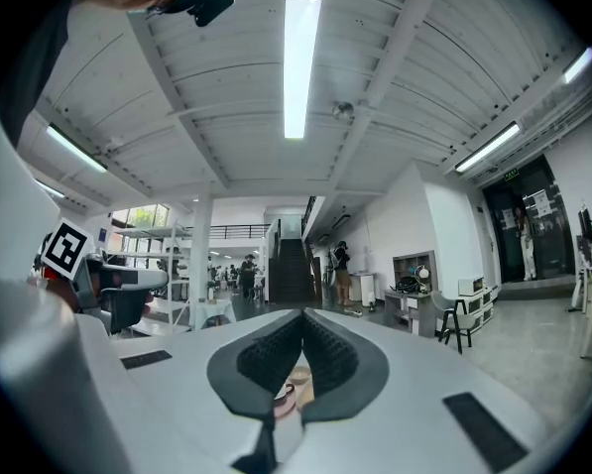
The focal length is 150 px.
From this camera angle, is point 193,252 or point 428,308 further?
point 193,252

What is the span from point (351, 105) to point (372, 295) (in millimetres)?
3204

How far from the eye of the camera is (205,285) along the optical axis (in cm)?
264.8

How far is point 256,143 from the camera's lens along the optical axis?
2.064 m

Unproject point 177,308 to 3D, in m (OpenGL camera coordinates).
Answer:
(-2.024, -1.215, -2.054)

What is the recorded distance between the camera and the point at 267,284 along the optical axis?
4523 mm

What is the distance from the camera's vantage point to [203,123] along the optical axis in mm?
1584

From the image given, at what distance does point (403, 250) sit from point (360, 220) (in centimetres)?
200.6

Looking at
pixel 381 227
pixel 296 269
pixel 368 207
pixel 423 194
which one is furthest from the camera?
pixel 296 269

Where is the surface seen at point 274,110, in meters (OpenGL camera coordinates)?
(-0.282, 1.555, -1.529)

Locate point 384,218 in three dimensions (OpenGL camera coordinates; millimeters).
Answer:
(2103, 438, -3261)

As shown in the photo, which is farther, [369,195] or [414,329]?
[369,195]

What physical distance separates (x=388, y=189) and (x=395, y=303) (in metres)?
2.485

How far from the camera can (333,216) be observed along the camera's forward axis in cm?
521.9

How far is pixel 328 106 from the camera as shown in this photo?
1.469 metres

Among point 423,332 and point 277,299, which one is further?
point 277,299

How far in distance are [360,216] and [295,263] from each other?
366.0 cm

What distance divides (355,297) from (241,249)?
17.017 feet

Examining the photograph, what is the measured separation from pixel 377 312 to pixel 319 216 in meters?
3.002

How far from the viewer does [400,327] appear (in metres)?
2.263

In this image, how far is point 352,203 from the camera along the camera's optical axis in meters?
4.213

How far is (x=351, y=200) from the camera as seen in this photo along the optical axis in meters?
4.021

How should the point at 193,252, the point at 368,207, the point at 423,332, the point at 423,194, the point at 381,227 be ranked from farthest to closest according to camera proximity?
1. the point at 368,207
2. the point at 381,227
3. the point at 193,252
4. the point at 423,194
5. the point at 423,332
